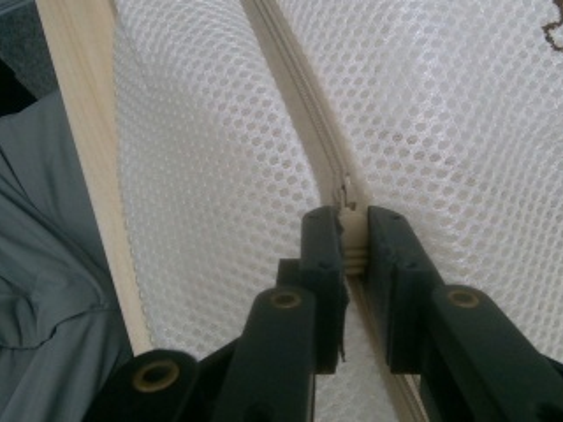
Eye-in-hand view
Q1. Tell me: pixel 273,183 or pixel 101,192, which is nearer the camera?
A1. pixel 273,183

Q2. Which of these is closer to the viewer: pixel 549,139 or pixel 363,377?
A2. pixel 363,377

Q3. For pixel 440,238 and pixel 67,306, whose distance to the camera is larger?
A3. pixel 67,306

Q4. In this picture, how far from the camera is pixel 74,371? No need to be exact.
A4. 213 mm

